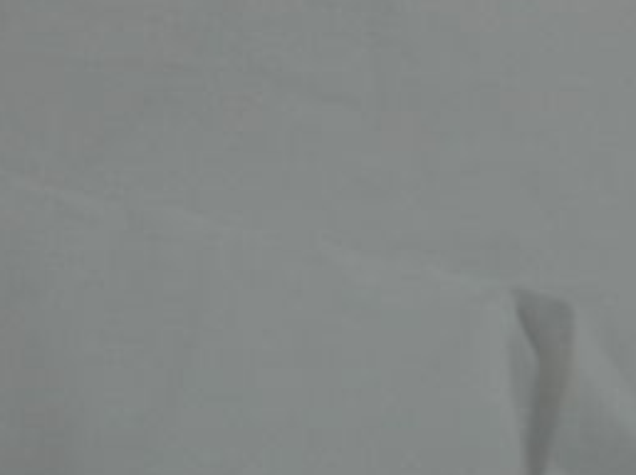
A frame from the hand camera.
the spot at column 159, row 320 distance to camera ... 24.9 cm
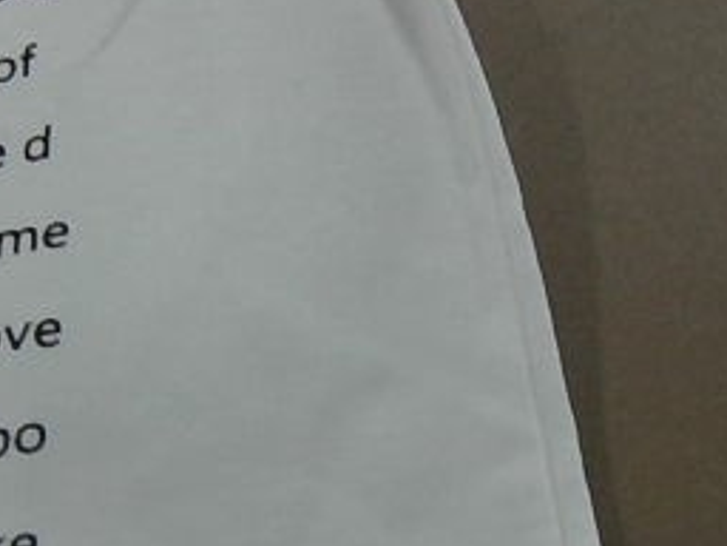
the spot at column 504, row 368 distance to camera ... 25.9 cm
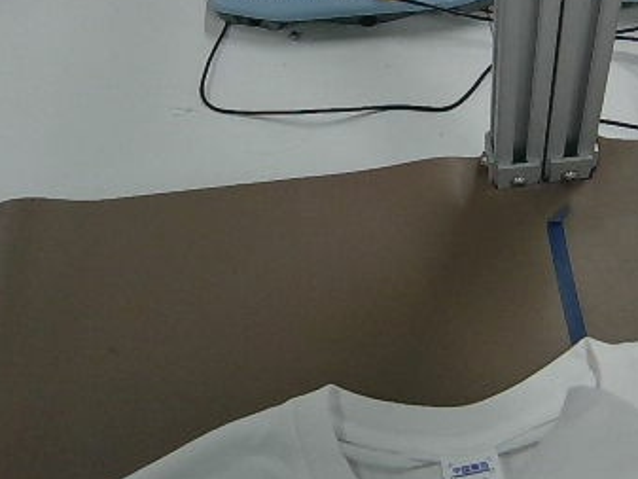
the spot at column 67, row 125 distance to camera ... 79.7 cm
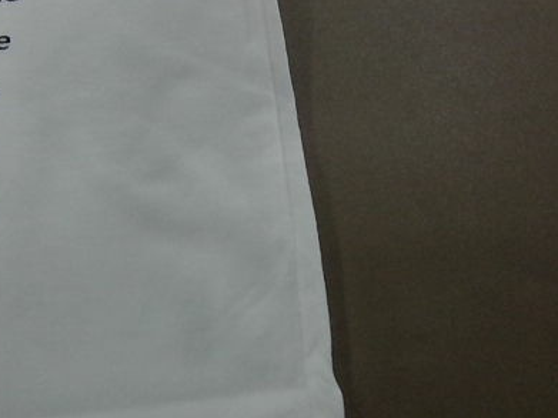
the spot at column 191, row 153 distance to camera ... 21.9 cm
